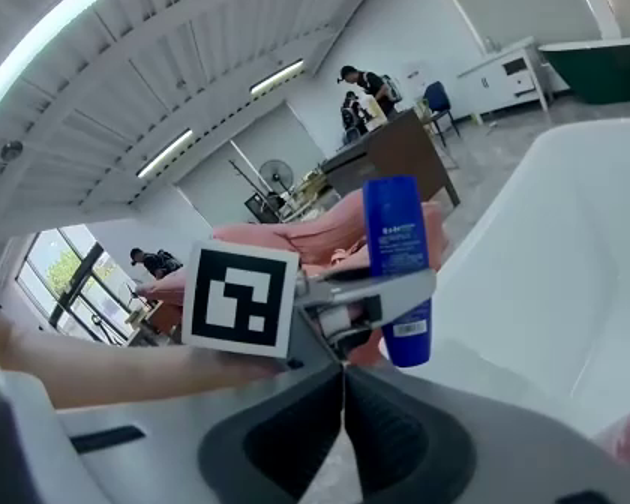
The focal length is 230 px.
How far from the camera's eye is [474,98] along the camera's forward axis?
2.268 metres

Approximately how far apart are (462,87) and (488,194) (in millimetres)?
2238

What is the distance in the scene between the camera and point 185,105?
3.276 metres

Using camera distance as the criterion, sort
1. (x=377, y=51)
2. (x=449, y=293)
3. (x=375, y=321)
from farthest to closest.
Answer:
(x=377, y=51)
(x=449, y=293)
(x=375, y=321)

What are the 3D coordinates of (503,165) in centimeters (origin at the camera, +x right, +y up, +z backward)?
(155.4, 74.1, -143.9)

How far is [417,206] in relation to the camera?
18.3cm

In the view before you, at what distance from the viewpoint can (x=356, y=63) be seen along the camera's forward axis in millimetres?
3932

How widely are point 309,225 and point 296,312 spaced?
879 millimetres

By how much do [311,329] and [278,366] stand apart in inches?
1.65

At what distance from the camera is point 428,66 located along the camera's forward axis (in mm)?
2856

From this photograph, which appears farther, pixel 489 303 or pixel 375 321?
pixel 489 303

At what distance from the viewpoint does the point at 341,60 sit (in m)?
4.150

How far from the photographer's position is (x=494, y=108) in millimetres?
2143

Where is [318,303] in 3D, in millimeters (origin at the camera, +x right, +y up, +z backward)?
(2, -37, -161)

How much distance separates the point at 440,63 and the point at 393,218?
4.328 metres

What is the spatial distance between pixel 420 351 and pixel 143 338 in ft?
15.453

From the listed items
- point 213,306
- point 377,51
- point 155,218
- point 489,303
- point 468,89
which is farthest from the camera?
point 155,218

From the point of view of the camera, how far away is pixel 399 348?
19.6 centimetres

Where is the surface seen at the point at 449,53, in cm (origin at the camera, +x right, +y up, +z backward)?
(194.7, 310.0, -241.7)

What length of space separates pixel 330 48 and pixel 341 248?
217.72 inches

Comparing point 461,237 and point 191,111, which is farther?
point 191,111

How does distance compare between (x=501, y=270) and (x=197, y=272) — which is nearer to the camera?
(x=197, y=272)

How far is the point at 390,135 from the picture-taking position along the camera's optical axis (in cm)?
120.8
